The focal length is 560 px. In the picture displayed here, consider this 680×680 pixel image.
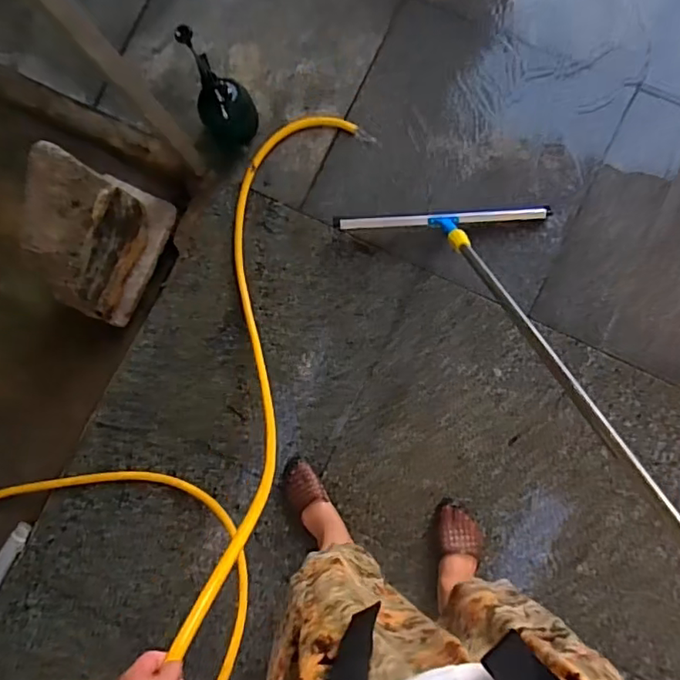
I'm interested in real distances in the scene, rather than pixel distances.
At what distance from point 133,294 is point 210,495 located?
50.7 centimetres

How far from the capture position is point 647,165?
1.264 metres

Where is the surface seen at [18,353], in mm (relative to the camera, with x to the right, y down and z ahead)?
(-832, 35, 1456)

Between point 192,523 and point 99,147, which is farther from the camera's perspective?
point 99,147

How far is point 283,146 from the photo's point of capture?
1362 mm

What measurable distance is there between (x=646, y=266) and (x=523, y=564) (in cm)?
71.5

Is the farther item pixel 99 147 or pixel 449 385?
pixel 99 147

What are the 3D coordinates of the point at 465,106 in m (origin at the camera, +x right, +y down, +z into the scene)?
(0.295, -0.549, 1.326)

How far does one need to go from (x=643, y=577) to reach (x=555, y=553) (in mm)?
188

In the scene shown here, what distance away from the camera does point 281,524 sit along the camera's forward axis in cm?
130.7

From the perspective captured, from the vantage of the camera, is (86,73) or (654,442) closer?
(654,442)

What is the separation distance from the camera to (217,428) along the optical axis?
1.312 m

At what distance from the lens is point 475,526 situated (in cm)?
123.8

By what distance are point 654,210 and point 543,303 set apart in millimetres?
323

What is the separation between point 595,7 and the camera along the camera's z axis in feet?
4.335

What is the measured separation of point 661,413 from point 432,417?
1.624 feet

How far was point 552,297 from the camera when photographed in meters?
1.265

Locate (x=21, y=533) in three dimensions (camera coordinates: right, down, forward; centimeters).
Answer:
(-75.9, 46.2, 134.0)

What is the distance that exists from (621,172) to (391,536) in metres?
0.969

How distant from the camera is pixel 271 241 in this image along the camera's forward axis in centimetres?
134.1

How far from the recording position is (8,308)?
1.421m
